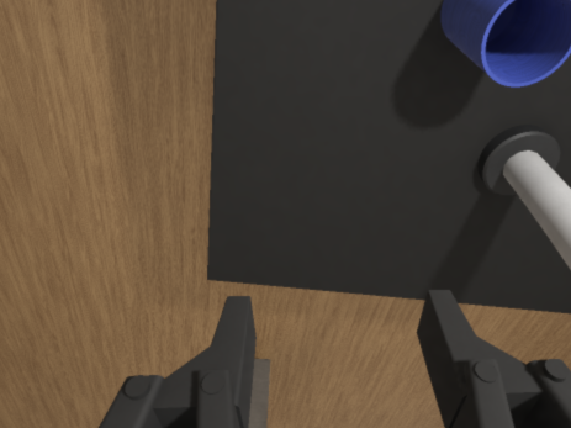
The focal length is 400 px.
Prompt: Checking alignment with the mug: does the arm go left or right?
Response: Right

Prompt: Check: the spot at pixel <373, 65> lies to the left of the end effector? Reply YES or NO.
Response: NO

Prompt: What is the separation between the fingertips and the spot at pixel <306, 223>?
Response: 43.1 cm

